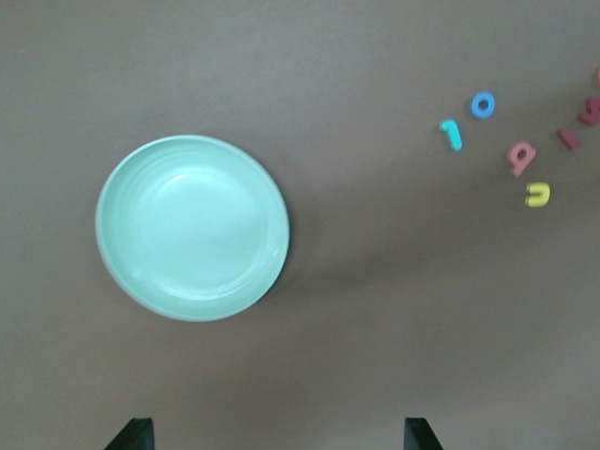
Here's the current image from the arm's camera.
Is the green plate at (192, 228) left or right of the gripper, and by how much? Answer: Close to 11.4 cm left.
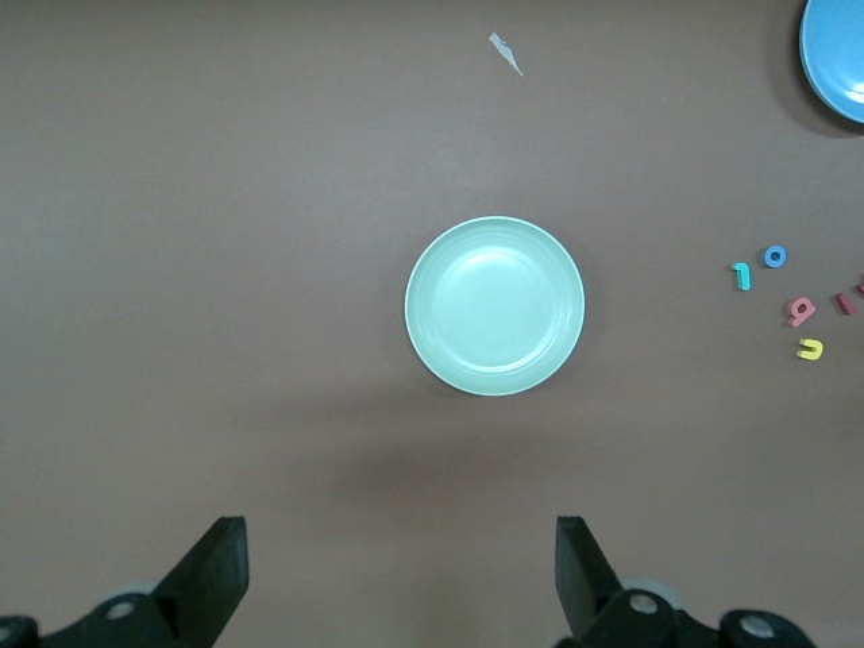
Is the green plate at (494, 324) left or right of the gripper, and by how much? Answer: Close to 7.6 cm right.
